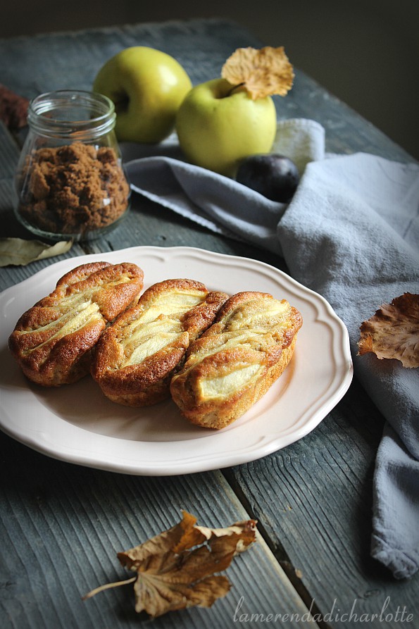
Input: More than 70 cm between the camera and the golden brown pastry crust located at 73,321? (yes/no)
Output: no
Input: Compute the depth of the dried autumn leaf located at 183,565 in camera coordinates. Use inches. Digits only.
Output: 20.1
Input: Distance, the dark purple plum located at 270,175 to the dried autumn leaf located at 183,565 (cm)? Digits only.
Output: 33.4
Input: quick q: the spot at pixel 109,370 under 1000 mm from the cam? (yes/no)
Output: yes
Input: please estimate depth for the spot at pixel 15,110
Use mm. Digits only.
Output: 846
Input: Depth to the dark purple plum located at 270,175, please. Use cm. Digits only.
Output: 74.5
